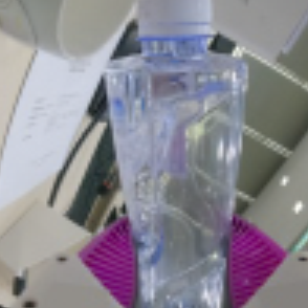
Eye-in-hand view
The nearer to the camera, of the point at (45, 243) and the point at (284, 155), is the point at (45, 243).
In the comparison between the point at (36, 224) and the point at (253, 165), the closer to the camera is the point at (36, 224).
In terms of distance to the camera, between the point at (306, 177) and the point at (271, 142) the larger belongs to the point at (271, 142).
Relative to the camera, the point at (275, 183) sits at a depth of 5.10m.
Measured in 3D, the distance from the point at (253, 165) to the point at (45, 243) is 5.50m.
